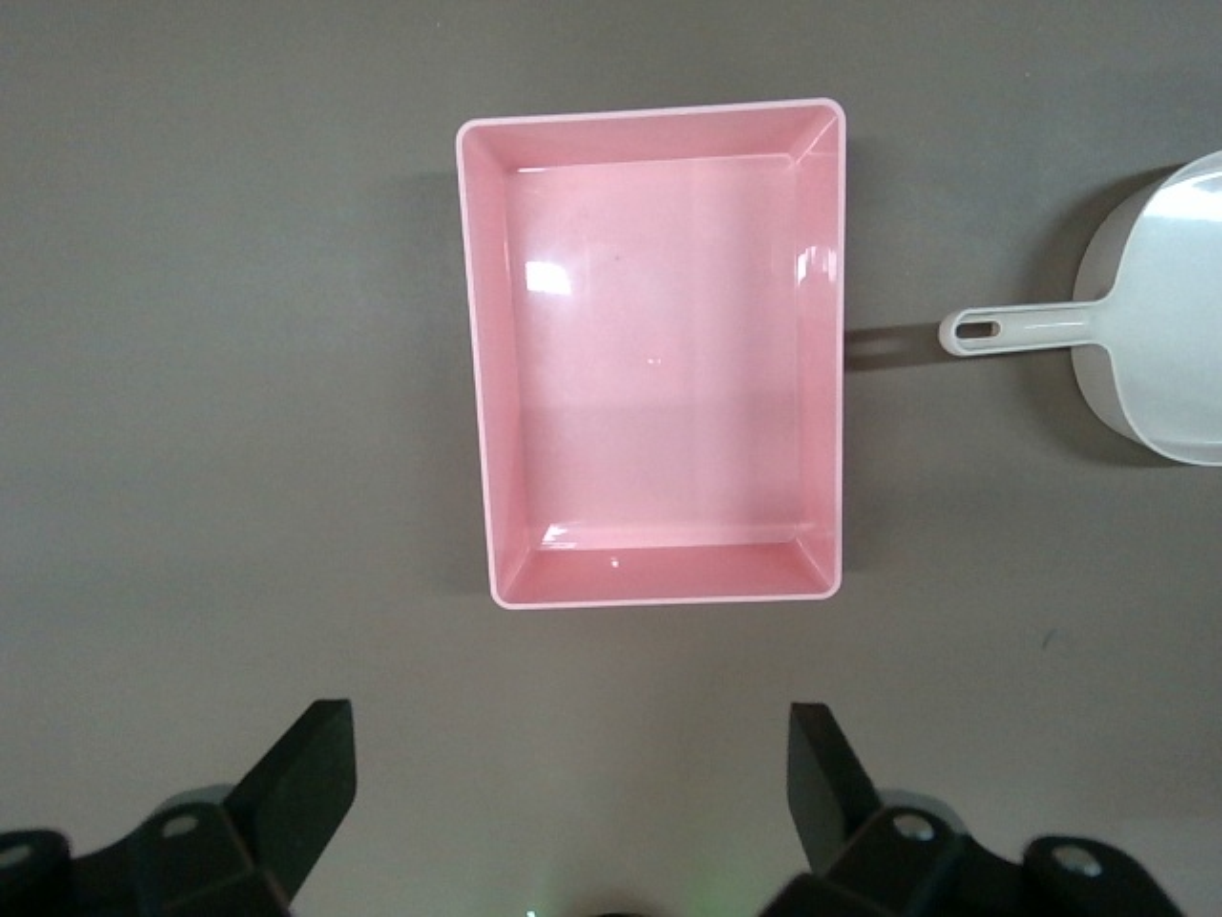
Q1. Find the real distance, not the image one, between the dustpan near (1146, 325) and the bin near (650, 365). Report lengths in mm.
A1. 382

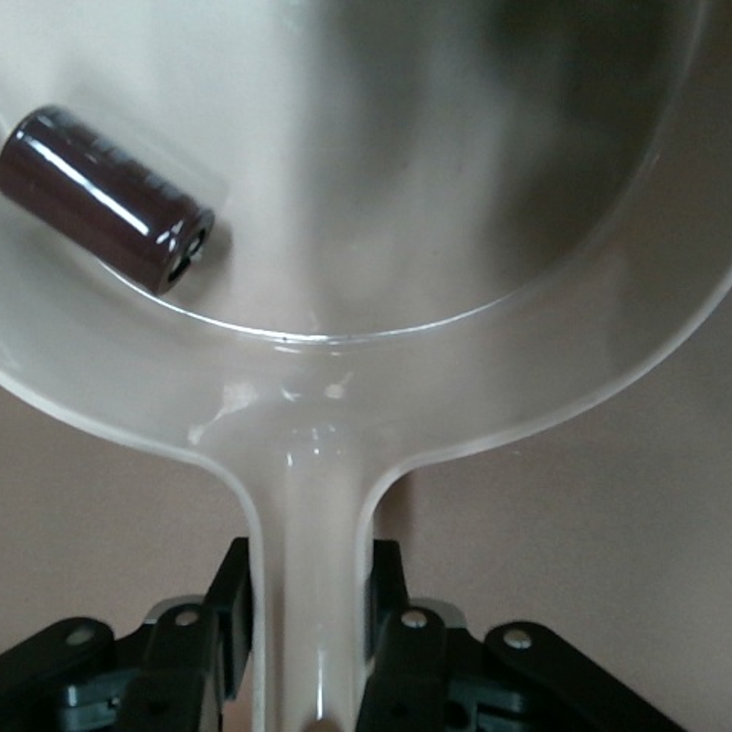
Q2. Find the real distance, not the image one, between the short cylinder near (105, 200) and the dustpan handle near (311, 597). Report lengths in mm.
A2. 116

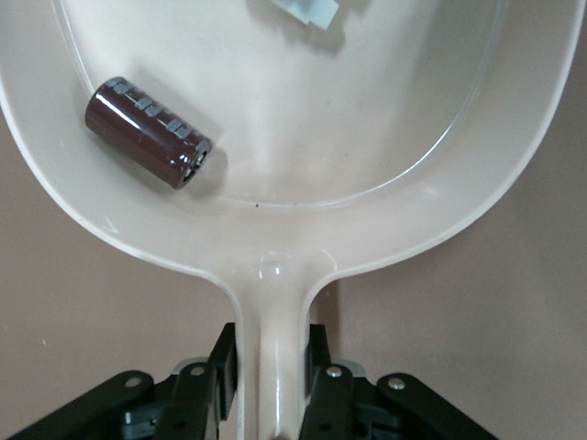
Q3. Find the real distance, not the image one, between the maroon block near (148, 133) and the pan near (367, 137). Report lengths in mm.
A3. 102

